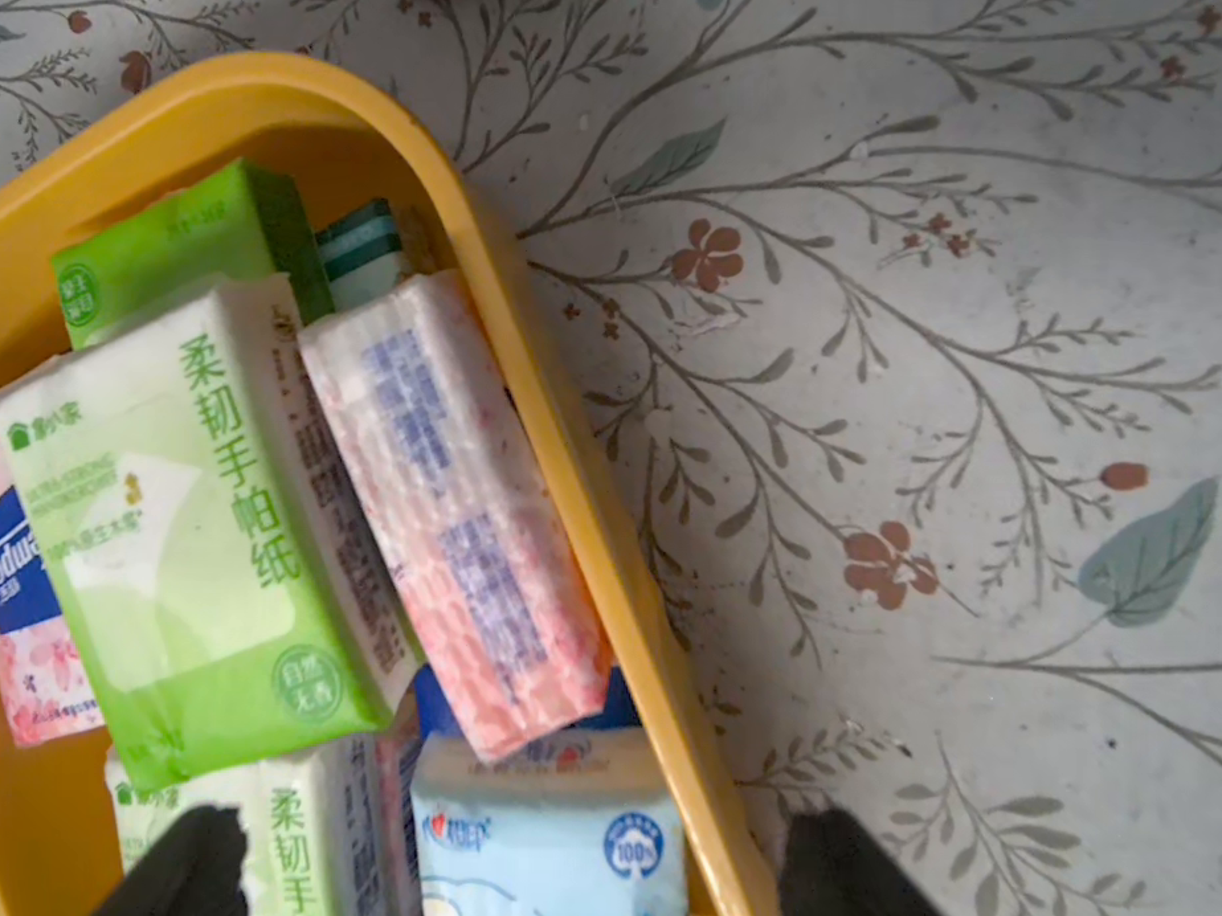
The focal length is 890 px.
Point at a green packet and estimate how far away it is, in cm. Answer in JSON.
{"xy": [223, 227], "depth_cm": 18.7}
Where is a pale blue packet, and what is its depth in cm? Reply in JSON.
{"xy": [550, 834], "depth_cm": 16.6}
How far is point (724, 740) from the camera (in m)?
0.218
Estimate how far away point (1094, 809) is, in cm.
19.4
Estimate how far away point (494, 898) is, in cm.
16.9
